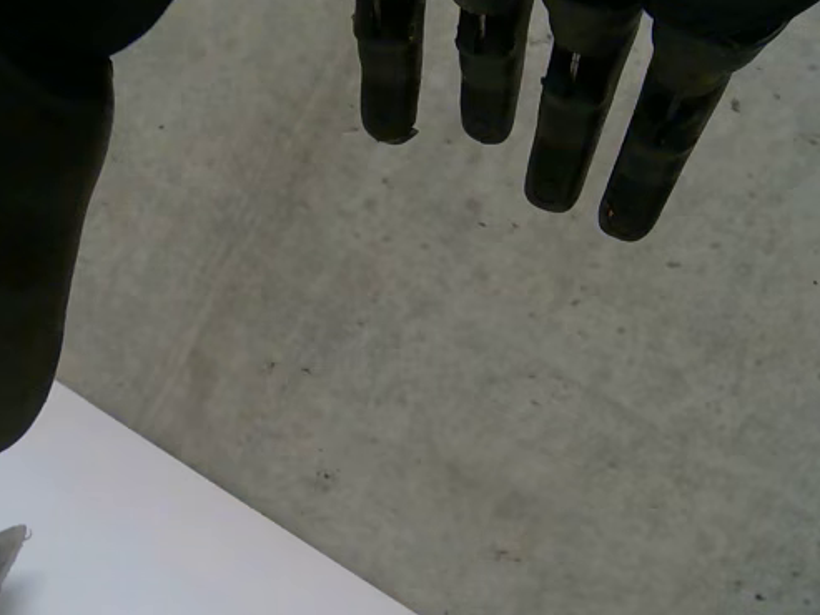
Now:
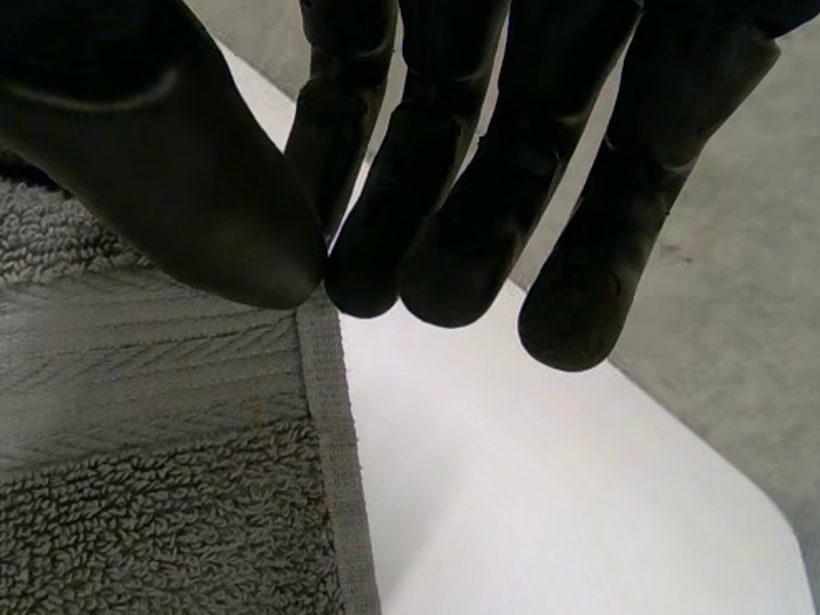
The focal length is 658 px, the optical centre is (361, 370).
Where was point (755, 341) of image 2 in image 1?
out of view
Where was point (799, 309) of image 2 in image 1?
[605, 590]
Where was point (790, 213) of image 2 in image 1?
[580, 519]
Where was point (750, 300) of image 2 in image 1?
[570, 586]
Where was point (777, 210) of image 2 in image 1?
[571, 517]
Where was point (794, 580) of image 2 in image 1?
out of view
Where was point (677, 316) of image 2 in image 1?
[519, 605]
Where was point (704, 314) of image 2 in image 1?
[539, 601]
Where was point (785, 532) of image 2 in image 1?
out of view
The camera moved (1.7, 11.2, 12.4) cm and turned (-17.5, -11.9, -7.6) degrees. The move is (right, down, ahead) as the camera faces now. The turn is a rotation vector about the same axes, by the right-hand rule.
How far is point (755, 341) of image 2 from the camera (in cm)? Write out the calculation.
In image 1: out of view, so can't triangulate
Estimated depth ~ 54.0 cm
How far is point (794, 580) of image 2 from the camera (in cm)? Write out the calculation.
In image 1: out of view, so can't triangulate
Estimated depth ~ 51.2 cm
